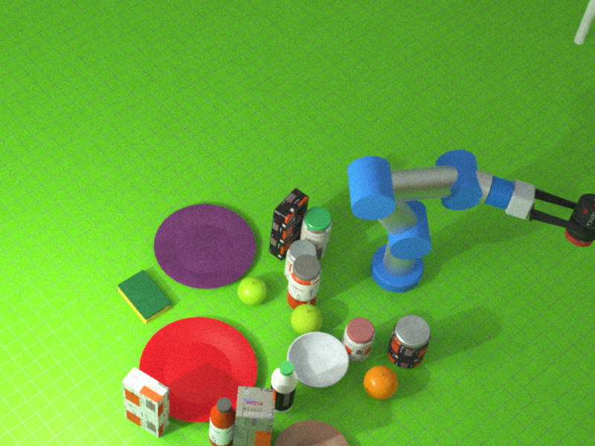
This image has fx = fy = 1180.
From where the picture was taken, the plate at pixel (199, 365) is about 2.7 metres away.
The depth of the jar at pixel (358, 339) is 2.6 metres.
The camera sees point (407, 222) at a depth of 2.6 metres.
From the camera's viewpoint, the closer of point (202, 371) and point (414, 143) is point (202, 371).
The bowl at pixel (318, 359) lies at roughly 2.7 metres from the camera.
